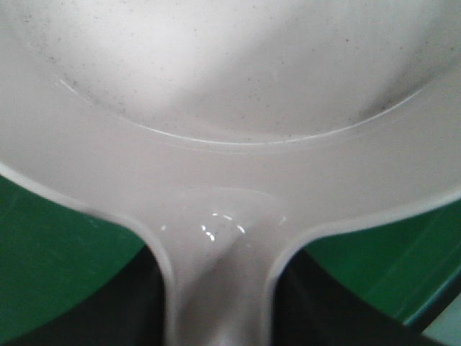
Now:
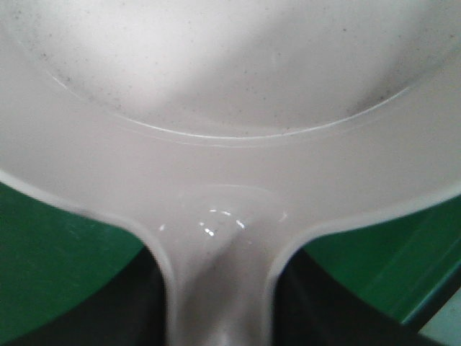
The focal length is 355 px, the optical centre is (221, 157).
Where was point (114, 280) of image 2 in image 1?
[116, 282]
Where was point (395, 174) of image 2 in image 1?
[397, 183]
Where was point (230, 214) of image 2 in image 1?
[231, 218]
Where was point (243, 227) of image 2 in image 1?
[243, 231]
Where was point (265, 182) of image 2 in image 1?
[267, 188]
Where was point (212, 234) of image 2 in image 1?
[212, 236]
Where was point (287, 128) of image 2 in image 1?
[292, 134]
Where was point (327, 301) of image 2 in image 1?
on the gripper
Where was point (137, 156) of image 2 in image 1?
[142, 160]
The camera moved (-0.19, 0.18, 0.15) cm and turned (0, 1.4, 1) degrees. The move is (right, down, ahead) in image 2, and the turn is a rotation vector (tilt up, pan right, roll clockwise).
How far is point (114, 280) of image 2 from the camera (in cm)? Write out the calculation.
Match in image 1: (116, 282)
Lens distortion: small
Corrected for the turn = (116, 282) rotated by (0, -1.4, -1) degrees = (109, 285)
Disparity in x = 109 - 114 = -5 px, too small to triangulate
Depth by eye ≈ 8.4 cm
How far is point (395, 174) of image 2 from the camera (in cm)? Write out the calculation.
Match in image 1: (397, 183)
Lens distortion: small
Corrected for the turn = (397, 183) rotated by (0, -1.4, -1) degrees = (387, 180)
Disparity in x = 387 - 395 = -8 px, too small to triangulate
Depth by eye ≈ 10.5 cm
